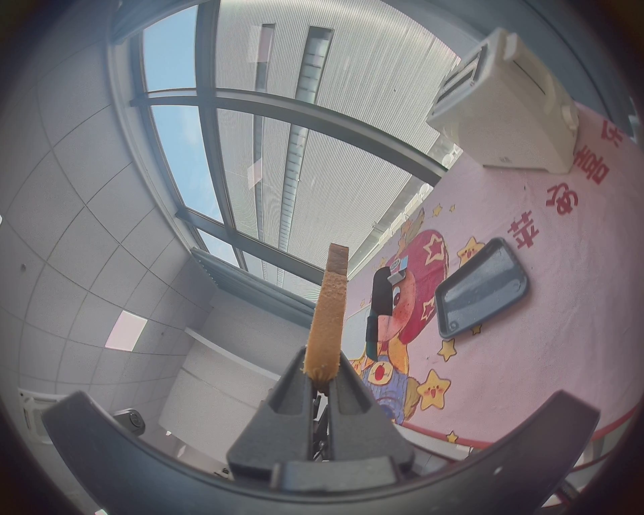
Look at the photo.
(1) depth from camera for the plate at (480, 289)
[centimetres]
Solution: 20.2 centimetres
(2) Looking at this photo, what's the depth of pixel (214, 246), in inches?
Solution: 94.0 inches
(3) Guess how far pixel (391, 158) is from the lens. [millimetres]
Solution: 669 millimetres
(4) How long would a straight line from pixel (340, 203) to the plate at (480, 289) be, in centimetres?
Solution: 98.0 centimetres
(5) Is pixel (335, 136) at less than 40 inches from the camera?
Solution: yes
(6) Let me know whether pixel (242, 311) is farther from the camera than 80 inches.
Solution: yes
